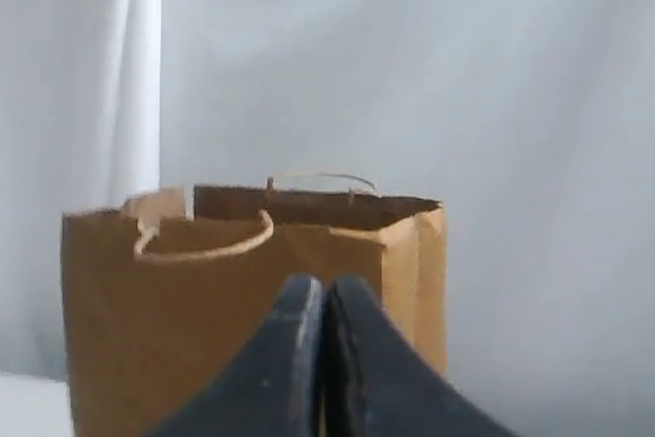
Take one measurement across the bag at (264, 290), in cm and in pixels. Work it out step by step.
Real size ≈ 24.9 cm
Edges: (67, 341), (446, 244)
Size in the image = √((446 - 67)² + (341 - 244)²) = 391 px
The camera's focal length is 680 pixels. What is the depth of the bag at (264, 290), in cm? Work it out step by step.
Distance = focal length · real size / size in the image = 680 · 24.9 / 391 = 43.3 cm
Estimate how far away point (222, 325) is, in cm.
39.3
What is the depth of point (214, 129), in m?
0.89
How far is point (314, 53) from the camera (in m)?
0.84
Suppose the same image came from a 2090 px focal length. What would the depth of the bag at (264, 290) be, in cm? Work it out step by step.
Distance = focal length · real size / size in the image = 2090 · 24.9 / 391 = 133.1 cm
